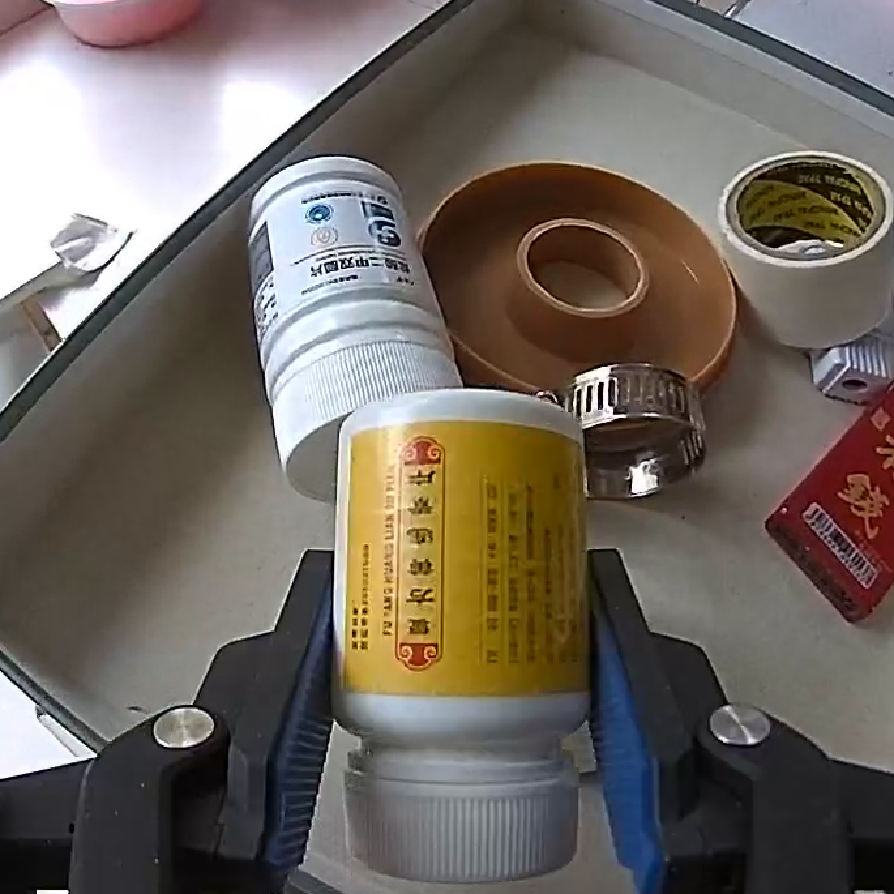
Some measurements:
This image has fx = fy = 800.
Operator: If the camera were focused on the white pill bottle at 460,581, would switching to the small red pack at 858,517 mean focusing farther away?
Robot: yes
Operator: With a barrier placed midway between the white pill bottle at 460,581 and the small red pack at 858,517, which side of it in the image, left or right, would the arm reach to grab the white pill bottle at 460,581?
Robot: left
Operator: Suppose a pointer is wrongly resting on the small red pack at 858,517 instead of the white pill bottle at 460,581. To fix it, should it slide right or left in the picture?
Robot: left
